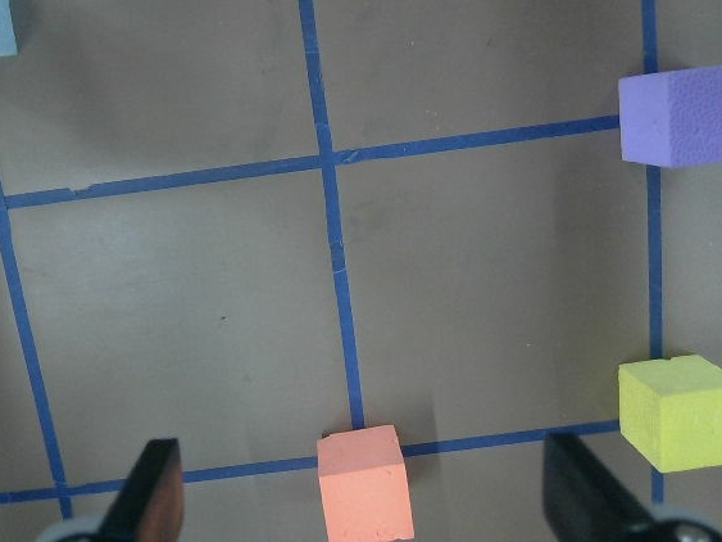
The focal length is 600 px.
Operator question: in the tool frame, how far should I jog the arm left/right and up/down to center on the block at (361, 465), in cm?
2.0 centimetres to the right / 13.5 centimetres down

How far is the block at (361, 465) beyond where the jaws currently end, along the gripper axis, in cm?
approximately 24.9 centimetres

